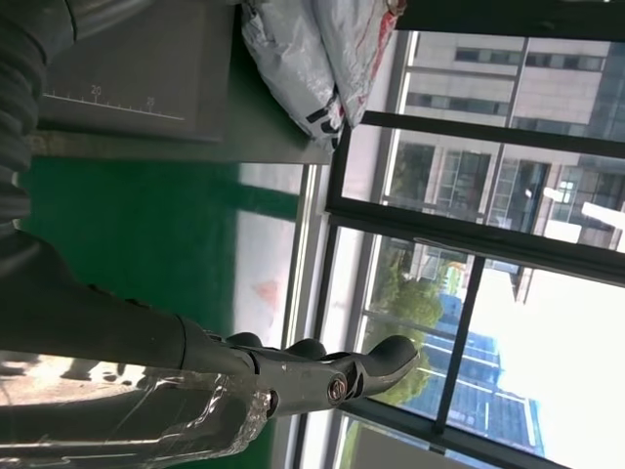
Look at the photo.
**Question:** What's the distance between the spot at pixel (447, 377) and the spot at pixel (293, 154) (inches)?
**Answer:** That's roughly 90.2 in.

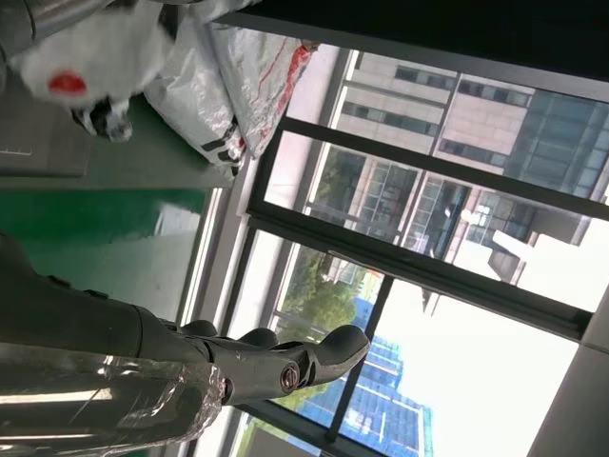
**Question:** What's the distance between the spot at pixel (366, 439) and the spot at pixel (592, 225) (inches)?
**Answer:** That's roughly 69.0 in.

